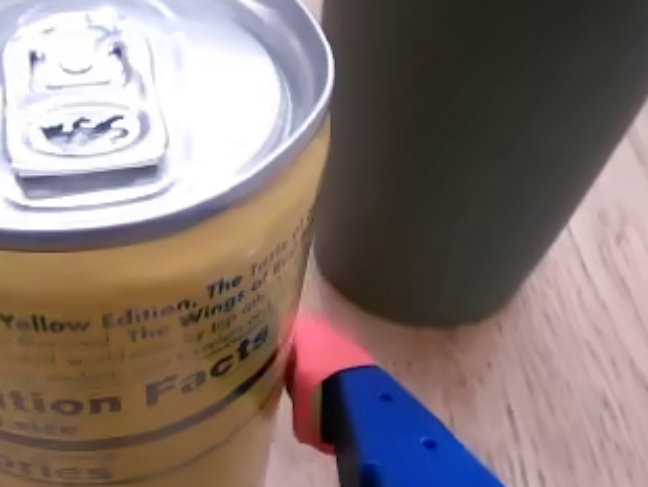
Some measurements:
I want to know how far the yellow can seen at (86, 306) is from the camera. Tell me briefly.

Estimated at 3.1 inches.

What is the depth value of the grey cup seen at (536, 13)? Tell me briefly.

7.0 inches or so.

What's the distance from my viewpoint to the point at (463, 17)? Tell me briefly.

Estimated at 7.2 inches.

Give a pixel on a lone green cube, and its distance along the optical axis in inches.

This image doesn't seem to have a lone green cube in it.

